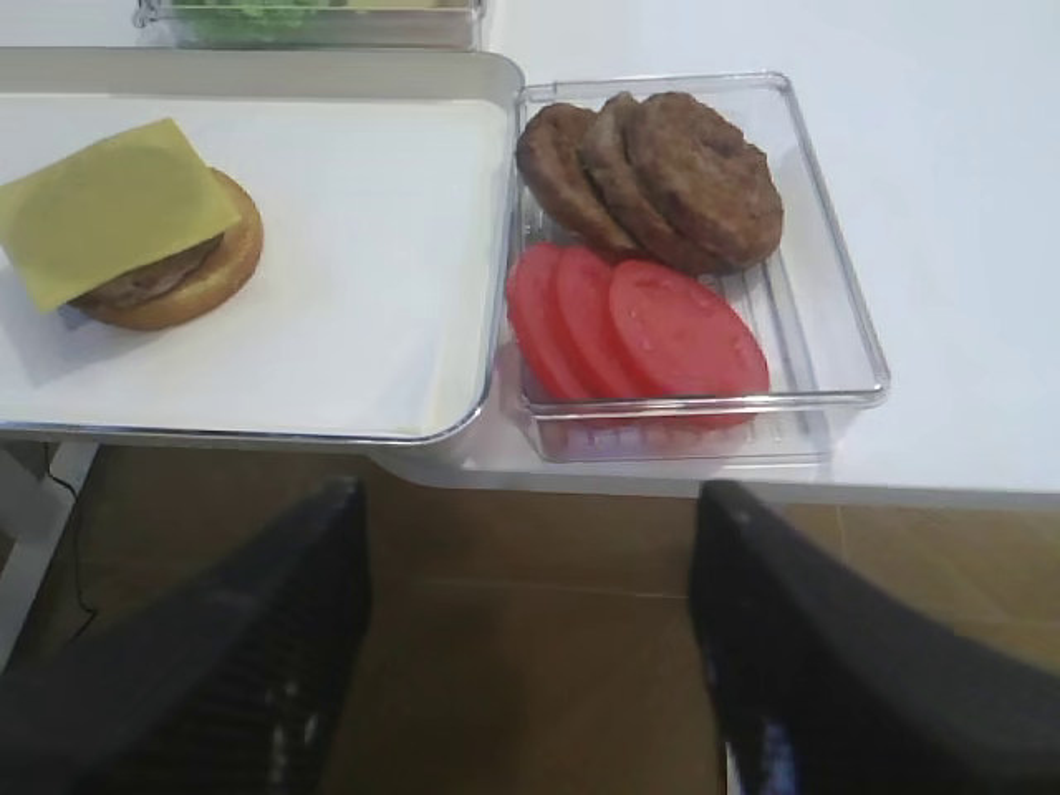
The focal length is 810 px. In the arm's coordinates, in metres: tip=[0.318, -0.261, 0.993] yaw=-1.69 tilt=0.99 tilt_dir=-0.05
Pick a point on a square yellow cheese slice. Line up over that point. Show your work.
Square yellow cheese slice: at (111, 206)
Going straight down, the gripper lands at: (588, 753)
Offset right in the image: about -0.201 m
Offset up in the image: about 0.220 m
Image right, in the arm's axes = (cos(yaw), sin(yaw)) = (cos(-1.69), sin(-1.69)) = (-0.119, -0.993)
Image up, in the arm's axes = (-sin(yaw), cos(yaw)) = (0.993, -0.119)
Move = offset right * image right + offset up * image up = -0.201 * (-0.119, -0.993) + 0.220 * (0.993, -0.119) = (0.242, 0.173) m
Target = tip + move = (0.318, -0.261) + (0.242, 0.173) = (0.560, -0.088) m
Distance to move = sqrt(0.242^2 + 0.173^2) = 0.297 m
Lined up before moving (within 0.02 m)? 0.297 >= 0.02, so no
